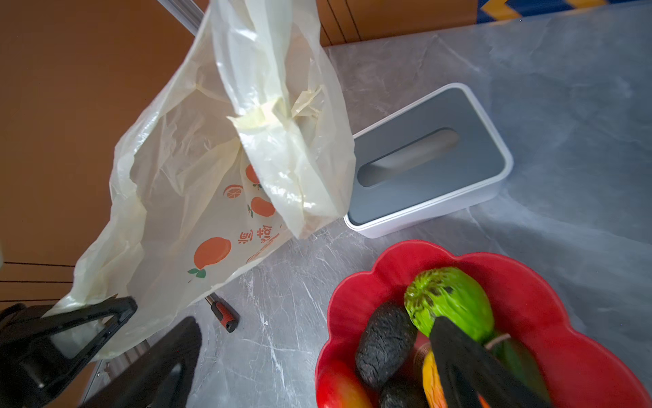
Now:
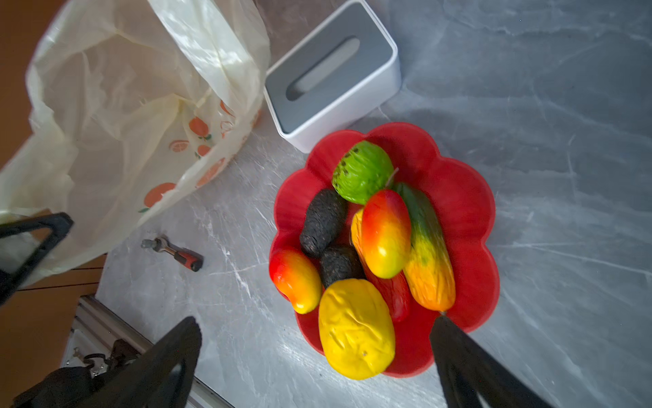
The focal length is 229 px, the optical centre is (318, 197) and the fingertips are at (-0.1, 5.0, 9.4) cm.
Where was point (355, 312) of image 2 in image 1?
out of view
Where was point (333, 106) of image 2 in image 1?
[416, 209]
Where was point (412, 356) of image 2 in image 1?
out of view
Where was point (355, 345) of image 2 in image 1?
out of view
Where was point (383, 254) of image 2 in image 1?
out of view
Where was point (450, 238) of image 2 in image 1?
out of view
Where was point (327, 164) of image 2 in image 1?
[397, 269]
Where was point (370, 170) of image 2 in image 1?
[467, 324]
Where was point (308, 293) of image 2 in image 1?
out of view
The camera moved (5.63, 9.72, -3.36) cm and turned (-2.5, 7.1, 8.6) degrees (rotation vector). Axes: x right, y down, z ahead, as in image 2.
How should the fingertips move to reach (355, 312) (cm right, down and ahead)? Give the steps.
In image 1: out of view, so can't triangulate
Estimated depth ≈ 19.6 cm
Right of the camera ≈ 3.2 cm
Down from the camera ≈ 9.2 cm
Offset = (right, down, depth) − fingertips = (3.2, 9.2, 19.6) − (-0.1, 5.0, 9.4) = (3.3, 4.2, 10.2) cm
Between the fingers? no
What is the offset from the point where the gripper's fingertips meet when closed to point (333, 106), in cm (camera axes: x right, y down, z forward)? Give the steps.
In image 1: (416, 209)
Lens distortion: small, but non-square pixels can throw off triangulation
Estimated depth ≈ 29.4 cm
Right of the camera ≈ 1.9 cm
Down from the camera ≈ -10.9 cm
Offset = (right, down, depth) − fingertips = (1.9, -10.9, 29.4) − (-0.1, 5.0, 9.4) = (2.0, -15.9, 20.0) cm
Between the fingers? no
